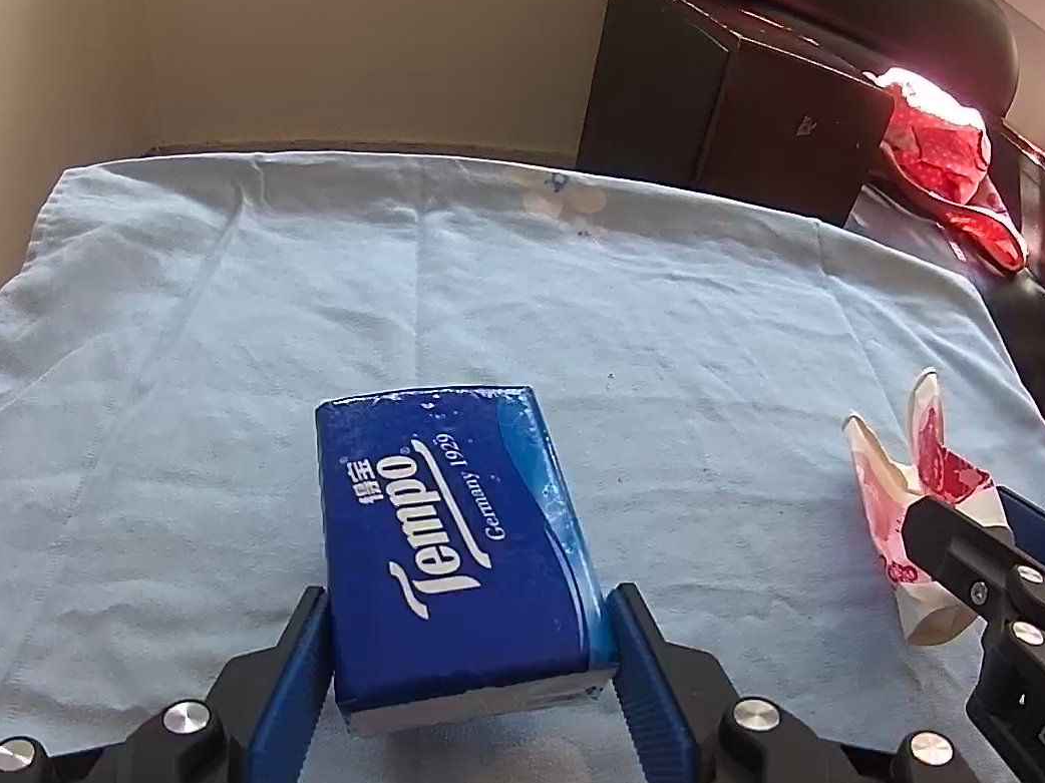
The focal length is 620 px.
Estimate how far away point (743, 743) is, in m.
0.069
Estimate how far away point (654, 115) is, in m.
0.662
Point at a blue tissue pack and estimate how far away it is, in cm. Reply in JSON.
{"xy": [465, 598], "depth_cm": 10.9}
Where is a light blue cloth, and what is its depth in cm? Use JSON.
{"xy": [91, 516], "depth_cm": 15.6}
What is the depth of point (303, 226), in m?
0.252
